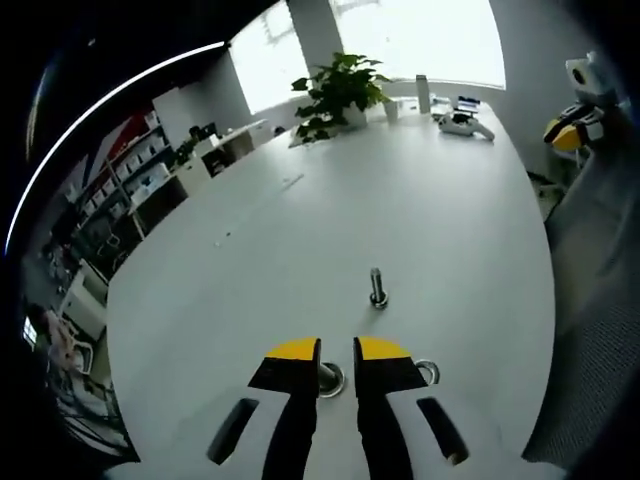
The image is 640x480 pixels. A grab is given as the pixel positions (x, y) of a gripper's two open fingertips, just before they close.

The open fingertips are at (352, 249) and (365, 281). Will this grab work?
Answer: No

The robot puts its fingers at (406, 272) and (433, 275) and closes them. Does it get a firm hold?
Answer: No

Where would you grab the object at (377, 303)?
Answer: [[362, 308], [391, 272]]

